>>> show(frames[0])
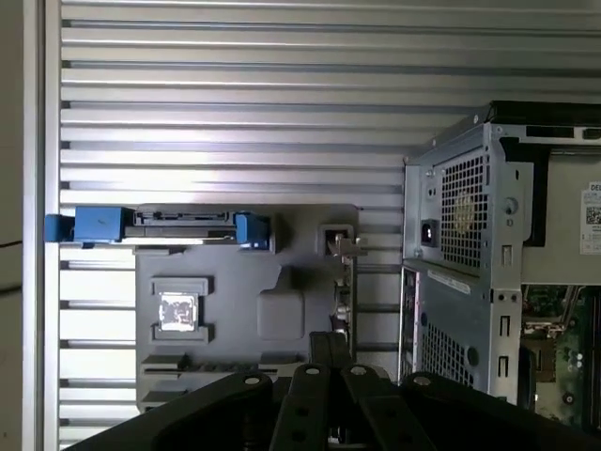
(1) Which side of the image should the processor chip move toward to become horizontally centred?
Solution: right
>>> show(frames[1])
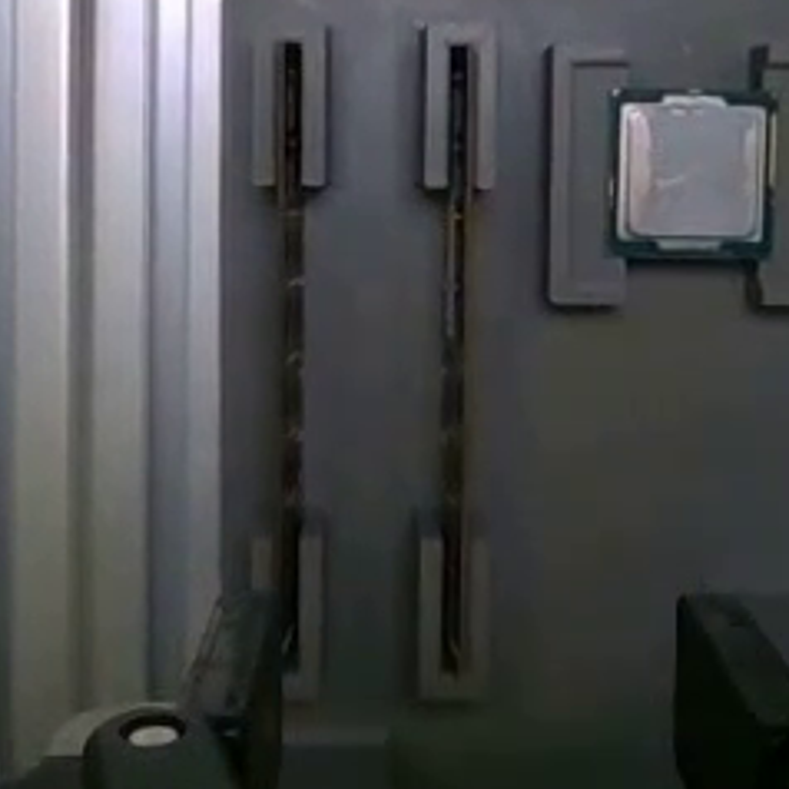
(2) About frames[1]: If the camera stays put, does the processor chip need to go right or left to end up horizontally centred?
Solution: left
